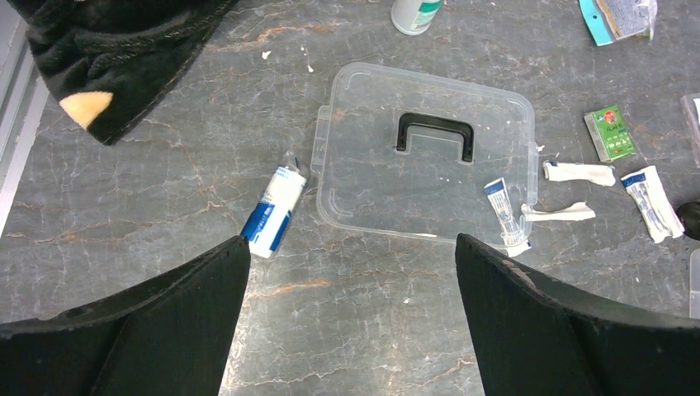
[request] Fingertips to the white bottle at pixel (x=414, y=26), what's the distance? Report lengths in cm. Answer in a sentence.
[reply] The straight-line distance between the gripper tips and the white bottle at pixel (x=414, y=26) is 31.3 cm.
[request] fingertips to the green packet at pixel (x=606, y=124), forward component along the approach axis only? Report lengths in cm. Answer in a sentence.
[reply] The forward distance from the fingertips along the gripper's axis to the green packet at pixel (x=606, y=124) is 23.3 cm.
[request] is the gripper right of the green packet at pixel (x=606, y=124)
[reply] no
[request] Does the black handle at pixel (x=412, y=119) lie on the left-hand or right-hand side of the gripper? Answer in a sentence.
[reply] Relative to my fingers, the black handle at pixel (x=412, y=119) is on my right.
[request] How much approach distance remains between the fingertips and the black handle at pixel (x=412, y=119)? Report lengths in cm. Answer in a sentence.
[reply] For the fingertips to be even with the black handle at pixel (x=412, y=119), the arm must advance 20.5 cm.
